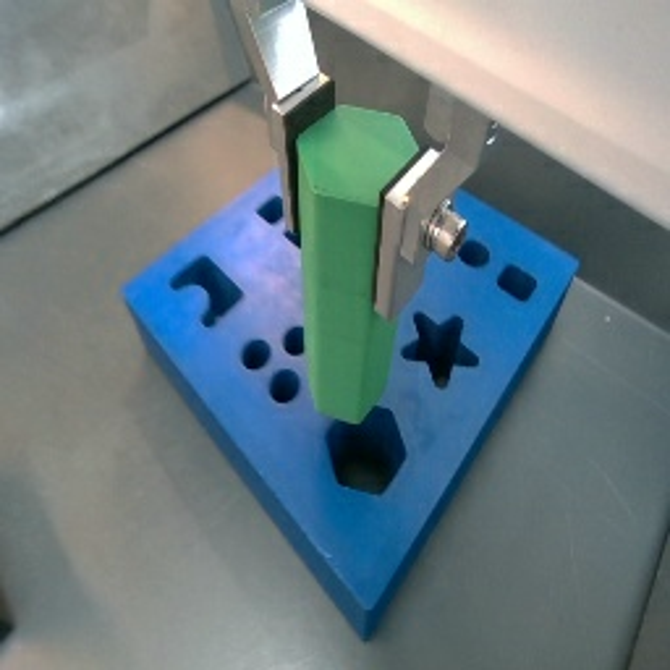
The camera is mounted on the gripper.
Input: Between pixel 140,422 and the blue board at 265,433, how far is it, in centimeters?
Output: 11.6 centimeters.
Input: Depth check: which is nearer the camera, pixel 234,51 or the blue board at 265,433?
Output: The blue board at 265,433.
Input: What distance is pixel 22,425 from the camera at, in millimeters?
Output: 286 millimeters.
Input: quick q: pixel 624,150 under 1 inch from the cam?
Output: No.
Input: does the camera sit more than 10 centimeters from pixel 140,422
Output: Yes.
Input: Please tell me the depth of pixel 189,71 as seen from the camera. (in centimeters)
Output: 48.4 centimeters.
